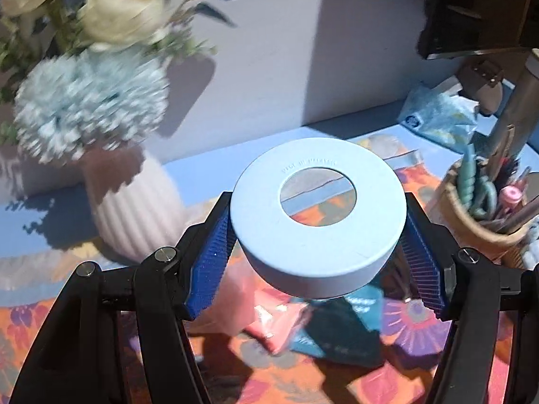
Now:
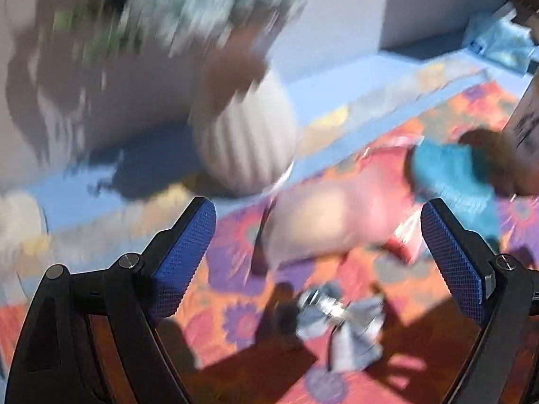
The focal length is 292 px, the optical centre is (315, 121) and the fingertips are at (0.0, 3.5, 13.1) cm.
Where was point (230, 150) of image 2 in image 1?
[111, 229]
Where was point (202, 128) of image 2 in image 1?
[93, 206]
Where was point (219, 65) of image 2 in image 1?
[94, 164]
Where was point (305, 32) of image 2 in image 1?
[215, 107]
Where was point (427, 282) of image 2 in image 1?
[290, 372]
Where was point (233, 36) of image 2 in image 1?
[88, 150]
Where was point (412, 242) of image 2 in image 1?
[277, 335]
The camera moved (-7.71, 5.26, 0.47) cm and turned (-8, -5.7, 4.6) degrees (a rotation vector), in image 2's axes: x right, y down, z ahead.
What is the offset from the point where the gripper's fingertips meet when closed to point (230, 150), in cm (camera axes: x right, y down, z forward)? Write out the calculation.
In image 1: (111, 229)
Lens distortion: too large to triangulate
Estimated depth ≈ 20.6 cm
Right of the camera ≈ -6.2 cm
Down from the camera ≈ 2.1 cm
From the fingertips = (right, down, depth) - fingertips = (-6.2, 2.1, 20.6) - (0.0, 3.5, 13.1) = (-6.2, -1.4, 7.5) cm
Between the fingers? no
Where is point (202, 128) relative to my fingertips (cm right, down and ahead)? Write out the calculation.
In image 1: (93, 206)
Lens distortion: too large to triangulate
Estimated depth ≈ 20.4 cm
Right of the camera ≈ -8.3 cm
Down from the camera ≈ 0.5 cm
From the fingertips = (right, down, depth) - fingertips = (-8.3, 0.5, 20.4) - (0.0, 3.5, 13.1) = (-8.3, -3.0, 7.3) cm
Between the fingers? no
